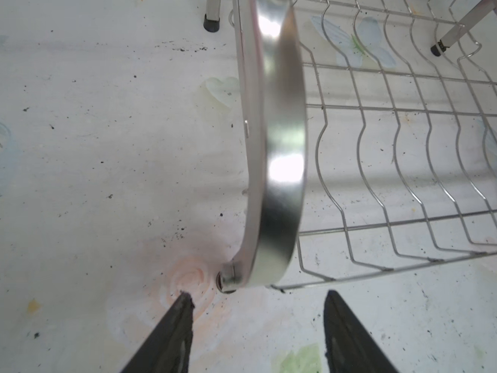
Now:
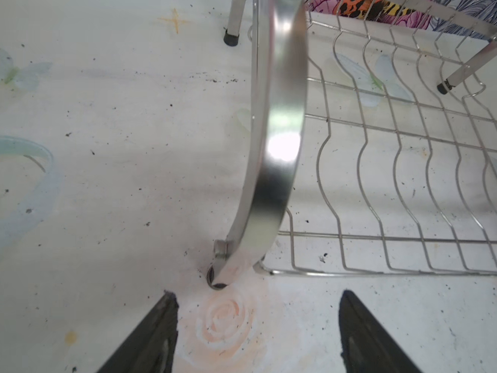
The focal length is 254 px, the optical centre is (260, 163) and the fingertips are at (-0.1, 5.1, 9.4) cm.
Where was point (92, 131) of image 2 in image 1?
[51, 106]
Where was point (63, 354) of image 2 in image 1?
[26, 322]
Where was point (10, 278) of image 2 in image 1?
out of view
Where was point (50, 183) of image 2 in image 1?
[8, 158]
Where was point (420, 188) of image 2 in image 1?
[420, 161]
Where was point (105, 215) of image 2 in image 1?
[65, 188]
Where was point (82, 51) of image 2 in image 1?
[38, 23]
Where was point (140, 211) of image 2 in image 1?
[102, 184]
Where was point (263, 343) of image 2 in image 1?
[228, 308]
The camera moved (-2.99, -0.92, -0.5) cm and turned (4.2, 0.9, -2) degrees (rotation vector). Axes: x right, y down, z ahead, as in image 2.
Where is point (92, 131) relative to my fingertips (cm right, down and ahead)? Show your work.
Same point in image 1: (51, 106)
Lens distortion: small
Without the rotation = (51, 106) rotated by (-4.2, -0.9, 2) degrees = (49, 117)
Shift in x = 49 - 92 = -43 px
Pixels from centre = 49 - 260 = -211 px
Depth = (focal length * move right - pixels from centre * move ahead) / shift = (254 * (-2.99) - (-211) * (-0.5)) / (-43) = (-759.46 - 105.5) / (-43) = -864.96 / (-43) = 20.1 cm
Right of the camera ~ -13.2 cm
Down from the camera ~ -2.3 cm
Offset = (right, down, depth) - fingertips = (-13.2, -2.3, 20.1) - (-0.1, 5.1, 9.4) = (-13.1, -7.4, 10.7) cm
Between the fingers? no
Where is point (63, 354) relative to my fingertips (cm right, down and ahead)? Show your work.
Same point in image 1: (26, 322)
Lens distortion: small
Without the rotation = (26, 322) rotated by (-4.2, -0.9, 2) degrees = (0, 343)
Shift in x = 0 - 63 = -63 px
Pixels from centre = 0 - 260 = -260 px
Depth = (focal length * move right - pixels from centre * move ahead) / shift = (254 * (-2.99) - (-260) * (-0.5)) / (-63) = (-759.46 - 130) / (-63) = -889.46 / (-63) = 14.1 cm
Right of the camera ~ -10.9 cm
Down from the camera ~ 10.0 cm
Offset = (right, down, depth) - fingertips = (-10.9, 10.0, 14.1) - (-0.1, 5.1, 9.4) = (-10.8, 4.9, 4.7) cm
Between the fingers? no
